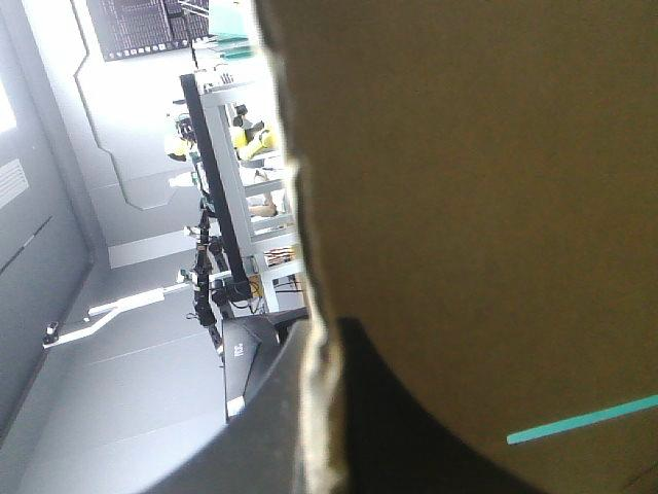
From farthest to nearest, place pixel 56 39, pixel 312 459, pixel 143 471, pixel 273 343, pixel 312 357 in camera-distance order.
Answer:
pixel 56 39 → pixel 143 471 → pixel 273 343 → pixel 312 357 → pixel 312 459

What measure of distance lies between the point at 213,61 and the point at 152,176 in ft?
5.056

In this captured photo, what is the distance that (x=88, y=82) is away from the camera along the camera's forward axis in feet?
13.872

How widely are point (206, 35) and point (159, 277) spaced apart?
2112 mm

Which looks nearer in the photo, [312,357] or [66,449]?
[312,357]

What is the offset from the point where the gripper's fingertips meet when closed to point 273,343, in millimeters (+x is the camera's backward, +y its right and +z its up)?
(-1374, -151, -325)

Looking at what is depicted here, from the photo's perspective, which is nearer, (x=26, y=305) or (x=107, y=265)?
(x=26, y=305)

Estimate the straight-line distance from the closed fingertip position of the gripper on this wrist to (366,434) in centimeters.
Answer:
4.9

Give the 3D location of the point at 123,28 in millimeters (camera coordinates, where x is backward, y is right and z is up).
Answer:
(-4180, -1636, 1576)

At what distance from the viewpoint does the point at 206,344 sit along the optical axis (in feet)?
11.857

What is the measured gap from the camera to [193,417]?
301.4 centimetres

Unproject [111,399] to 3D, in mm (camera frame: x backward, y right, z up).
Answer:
(-3234, -1344, -1123)

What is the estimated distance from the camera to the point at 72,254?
423.3cm

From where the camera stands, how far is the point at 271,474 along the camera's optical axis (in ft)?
0.201

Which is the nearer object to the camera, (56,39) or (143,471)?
(143,471)

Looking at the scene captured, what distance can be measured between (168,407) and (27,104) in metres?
2.635

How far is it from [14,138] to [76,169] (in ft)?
2.105

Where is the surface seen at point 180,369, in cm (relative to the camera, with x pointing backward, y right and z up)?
(-341.0, -96.3, -99.0)

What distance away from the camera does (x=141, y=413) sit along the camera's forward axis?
10.169 ft

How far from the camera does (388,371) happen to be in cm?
9.1

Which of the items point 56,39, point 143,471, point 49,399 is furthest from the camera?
point 56,39

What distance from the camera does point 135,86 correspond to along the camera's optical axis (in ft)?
14.068

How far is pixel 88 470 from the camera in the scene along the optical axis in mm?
2766

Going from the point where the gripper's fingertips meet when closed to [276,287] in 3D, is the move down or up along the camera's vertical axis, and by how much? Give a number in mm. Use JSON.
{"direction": "down", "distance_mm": 231}

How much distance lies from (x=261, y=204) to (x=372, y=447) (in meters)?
3.681

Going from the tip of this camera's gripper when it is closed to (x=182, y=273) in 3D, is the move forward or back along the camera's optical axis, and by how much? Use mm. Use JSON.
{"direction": "forward", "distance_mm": 1800}

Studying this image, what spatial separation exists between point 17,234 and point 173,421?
1712 mm
